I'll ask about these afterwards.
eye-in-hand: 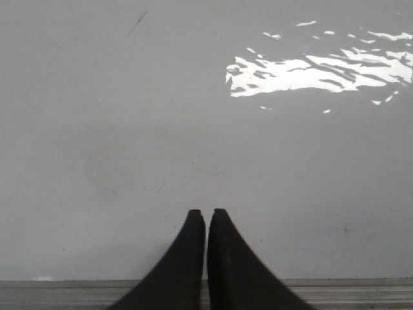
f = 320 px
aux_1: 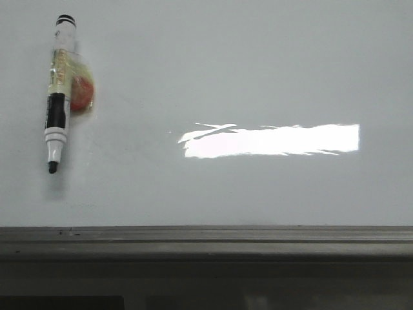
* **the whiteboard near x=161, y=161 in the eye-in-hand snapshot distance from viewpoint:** 17.4cm
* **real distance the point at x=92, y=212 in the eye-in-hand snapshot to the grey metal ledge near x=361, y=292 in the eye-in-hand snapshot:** 14.2cm
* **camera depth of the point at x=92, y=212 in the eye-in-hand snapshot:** 17.2cm
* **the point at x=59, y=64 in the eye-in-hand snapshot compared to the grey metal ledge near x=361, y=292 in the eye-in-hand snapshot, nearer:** the grey metal ledge near x=361, y=292 in the eye-in-hand snapshot
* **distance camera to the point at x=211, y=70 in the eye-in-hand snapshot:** 18.1cm
